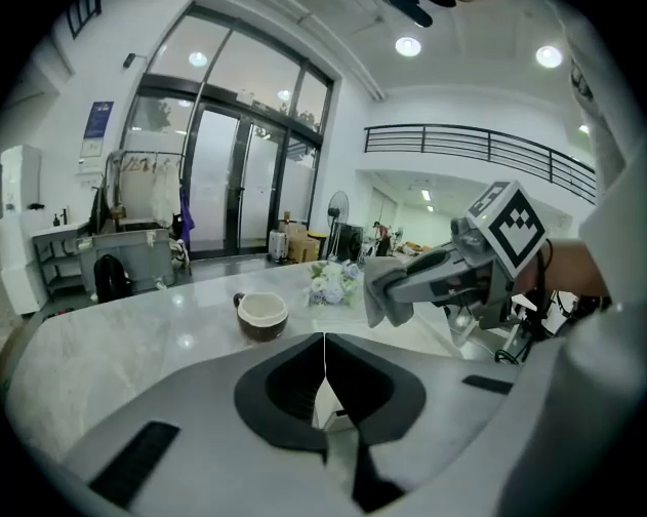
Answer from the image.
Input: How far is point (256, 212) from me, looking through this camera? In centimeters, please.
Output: I'd estimate 260.1 cm.
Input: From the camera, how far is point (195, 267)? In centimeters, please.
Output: 194.9 cm.
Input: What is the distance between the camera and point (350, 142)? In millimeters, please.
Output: Roughly 3211 mm from the viewpoint.
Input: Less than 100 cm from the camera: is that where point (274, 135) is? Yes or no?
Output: No.
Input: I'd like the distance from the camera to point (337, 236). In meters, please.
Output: Depth: 3.327 m.
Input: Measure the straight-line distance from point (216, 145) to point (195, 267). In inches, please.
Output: 73.0 in or so.
